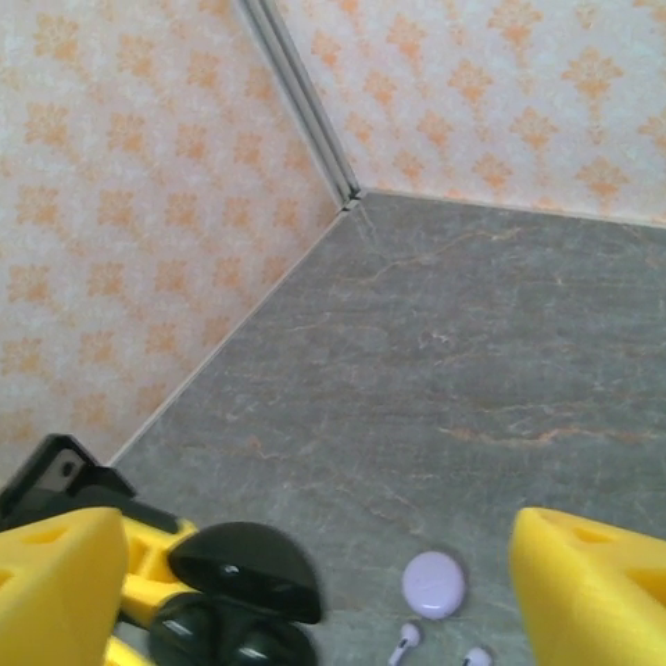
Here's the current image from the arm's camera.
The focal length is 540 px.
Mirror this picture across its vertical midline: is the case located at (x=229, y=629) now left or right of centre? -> Right.
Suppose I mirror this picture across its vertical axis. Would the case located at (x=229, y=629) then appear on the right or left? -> Right.
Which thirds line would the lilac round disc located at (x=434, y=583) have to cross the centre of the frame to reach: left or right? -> Left.
